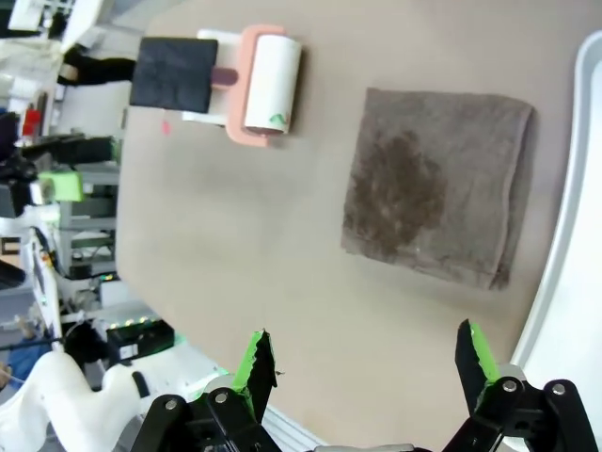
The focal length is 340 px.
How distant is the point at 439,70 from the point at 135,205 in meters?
0.583

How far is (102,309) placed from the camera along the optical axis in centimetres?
199.2

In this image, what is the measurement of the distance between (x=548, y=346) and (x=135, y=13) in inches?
132.11

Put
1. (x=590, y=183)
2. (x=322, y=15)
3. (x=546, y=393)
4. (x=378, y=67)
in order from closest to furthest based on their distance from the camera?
(x=546, y=393)
(x=590, y=183)
(x=378, y=67)
(x=322, y=15)

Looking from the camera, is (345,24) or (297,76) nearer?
(345,24)

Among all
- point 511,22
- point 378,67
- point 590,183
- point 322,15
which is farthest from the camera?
point 322,15

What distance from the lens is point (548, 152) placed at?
8.28 inches

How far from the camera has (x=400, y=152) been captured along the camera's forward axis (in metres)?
0.282

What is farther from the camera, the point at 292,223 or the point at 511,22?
the point at 292,223

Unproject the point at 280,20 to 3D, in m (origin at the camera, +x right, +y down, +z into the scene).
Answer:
(-0.019, -0.269, 0.370)

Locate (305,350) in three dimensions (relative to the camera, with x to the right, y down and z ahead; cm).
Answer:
(1.1, 13.0, 37.7)

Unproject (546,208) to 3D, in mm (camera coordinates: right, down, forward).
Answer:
(194, -21, 215)

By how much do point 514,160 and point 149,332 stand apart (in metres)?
2.253

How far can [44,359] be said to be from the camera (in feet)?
1.846

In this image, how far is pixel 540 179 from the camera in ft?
0.712

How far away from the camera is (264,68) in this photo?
0.319 meters

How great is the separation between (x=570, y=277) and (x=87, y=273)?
2211 mm

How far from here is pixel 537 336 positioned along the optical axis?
0.721 feet

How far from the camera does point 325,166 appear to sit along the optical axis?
0.345 meters

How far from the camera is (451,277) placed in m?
0.256

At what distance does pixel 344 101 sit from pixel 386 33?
0.272 ft

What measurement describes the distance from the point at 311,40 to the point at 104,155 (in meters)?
0.251

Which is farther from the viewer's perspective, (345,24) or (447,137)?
(345,24)
